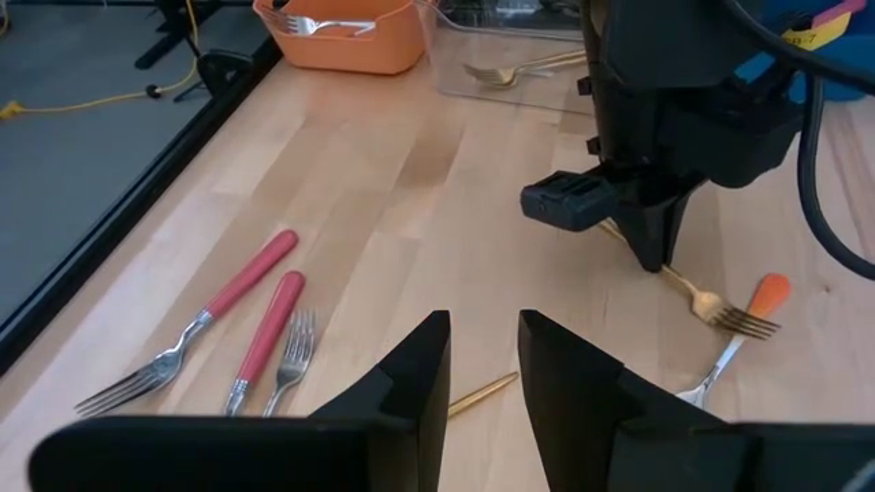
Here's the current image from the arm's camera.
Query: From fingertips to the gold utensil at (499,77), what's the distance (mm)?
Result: 429 millimeters
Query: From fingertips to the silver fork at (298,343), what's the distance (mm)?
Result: 255 millimeters
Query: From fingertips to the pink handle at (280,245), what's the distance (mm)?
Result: 315 millimeters
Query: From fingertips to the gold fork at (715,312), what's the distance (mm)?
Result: 271 millimeters
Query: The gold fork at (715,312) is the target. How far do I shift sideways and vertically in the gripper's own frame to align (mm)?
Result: 182 millimeters right / 91 millimeters down
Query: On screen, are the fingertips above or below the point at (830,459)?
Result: above
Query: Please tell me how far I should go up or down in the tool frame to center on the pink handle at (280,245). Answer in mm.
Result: 72 millimeters down
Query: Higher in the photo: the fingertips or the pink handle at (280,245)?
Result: the pink handle at (280,245)
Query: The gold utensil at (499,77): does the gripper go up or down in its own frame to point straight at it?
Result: up
